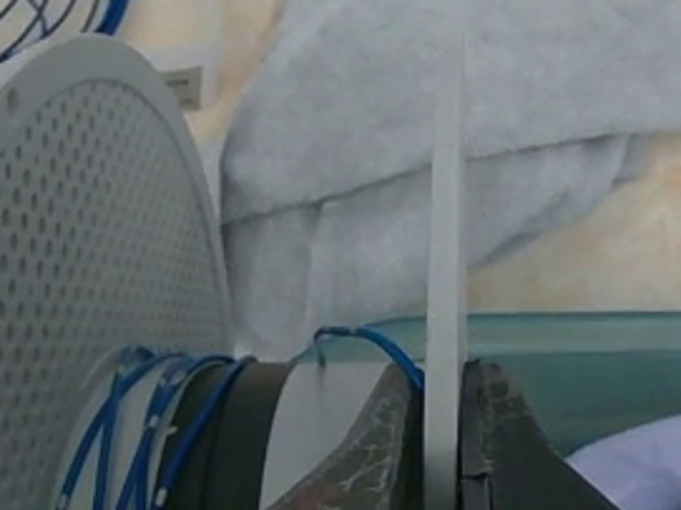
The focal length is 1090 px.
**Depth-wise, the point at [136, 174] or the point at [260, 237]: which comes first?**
The point at [136, 174].

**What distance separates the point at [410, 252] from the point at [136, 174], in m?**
~0.193 meters.

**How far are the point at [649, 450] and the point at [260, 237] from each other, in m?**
~0.160 meters.

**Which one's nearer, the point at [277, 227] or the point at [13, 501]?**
The point at [13, 501].

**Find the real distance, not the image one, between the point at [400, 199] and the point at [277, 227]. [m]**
~0.048 meters.

